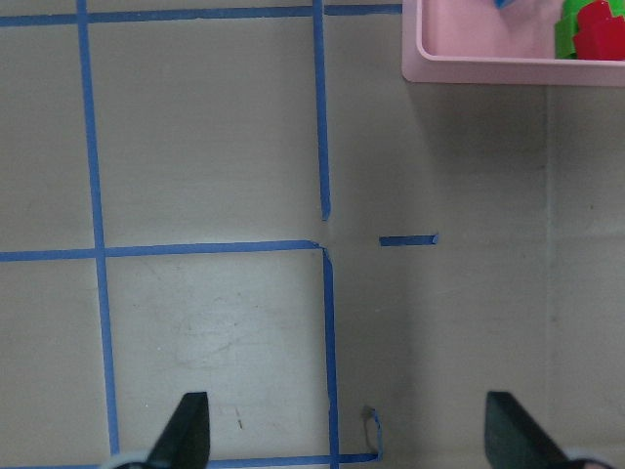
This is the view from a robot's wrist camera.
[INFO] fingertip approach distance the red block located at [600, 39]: 11 in
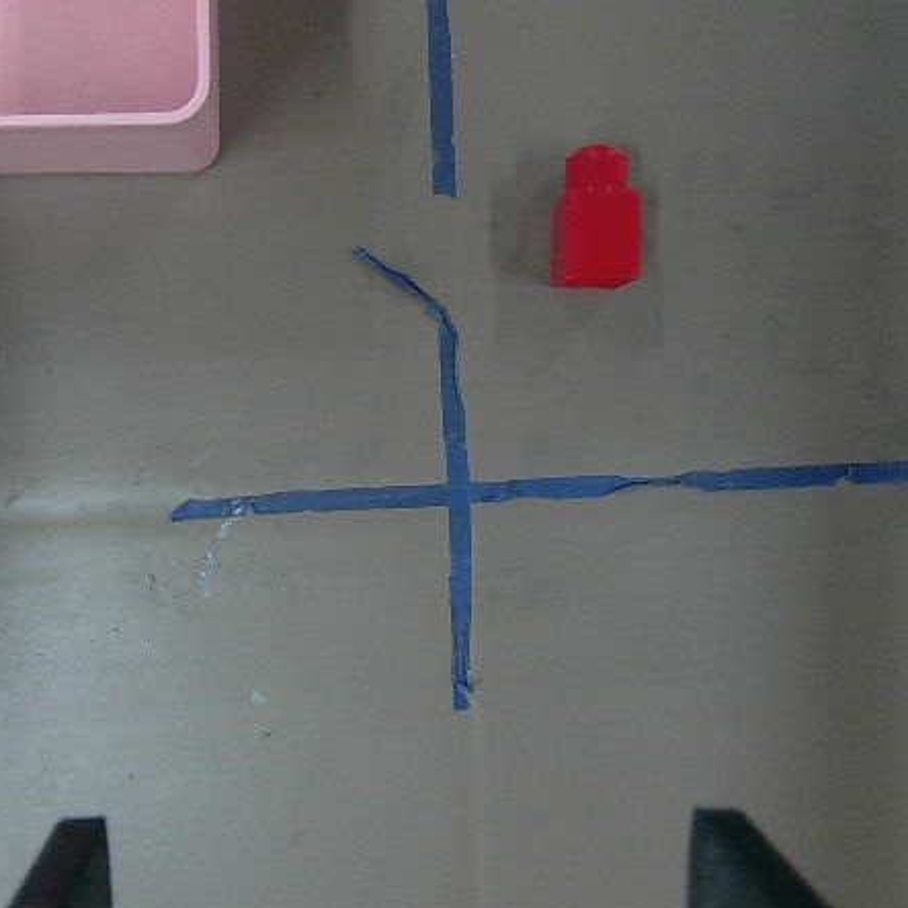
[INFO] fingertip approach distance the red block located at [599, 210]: 10 in
